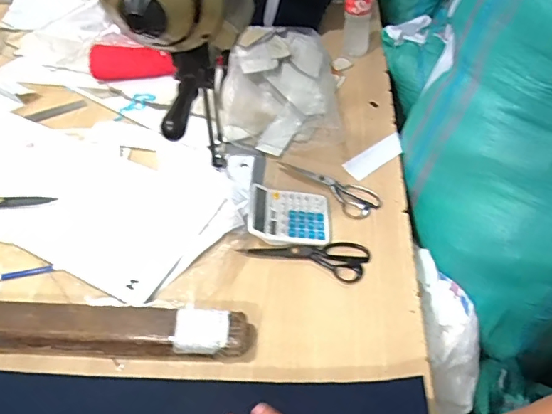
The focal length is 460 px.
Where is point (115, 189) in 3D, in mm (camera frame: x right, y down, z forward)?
(-313, -34, 905)

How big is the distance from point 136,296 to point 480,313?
602 millimetres

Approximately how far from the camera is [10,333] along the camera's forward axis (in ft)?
2.146

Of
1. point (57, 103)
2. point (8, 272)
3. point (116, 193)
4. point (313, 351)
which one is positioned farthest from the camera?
point (57, 103)

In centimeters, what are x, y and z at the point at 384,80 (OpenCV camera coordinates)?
(26.3, -30.7, 112.6)

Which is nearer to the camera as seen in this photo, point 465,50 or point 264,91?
point 465,50

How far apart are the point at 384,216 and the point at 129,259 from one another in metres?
0.455

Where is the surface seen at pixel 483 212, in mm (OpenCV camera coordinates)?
(358, 9, 802)

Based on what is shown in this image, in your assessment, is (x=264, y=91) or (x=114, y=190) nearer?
(x=114, y=190)

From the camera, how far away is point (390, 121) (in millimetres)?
1038

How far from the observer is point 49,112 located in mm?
1062

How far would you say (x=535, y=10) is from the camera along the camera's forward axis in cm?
70.2

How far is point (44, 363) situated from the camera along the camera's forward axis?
0.667 meters

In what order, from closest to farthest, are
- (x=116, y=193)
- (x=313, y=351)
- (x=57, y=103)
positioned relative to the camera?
(x=313, y=351)
(x=116, y=193)
(x=57, y=103)

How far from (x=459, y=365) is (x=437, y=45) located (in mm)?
786

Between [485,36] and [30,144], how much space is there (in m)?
0.903

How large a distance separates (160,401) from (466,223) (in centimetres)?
57.7

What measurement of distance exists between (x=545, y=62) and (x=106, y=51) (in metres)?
0.921

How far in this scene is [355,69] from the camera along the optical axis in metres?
1.117

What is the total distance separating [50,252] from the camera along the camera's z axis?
79.2 cm

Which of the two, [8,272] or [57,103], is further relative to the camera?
[57,103]

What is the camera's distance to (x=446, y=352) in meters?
0.807

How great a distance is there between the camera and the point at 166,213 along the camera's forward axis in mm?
863
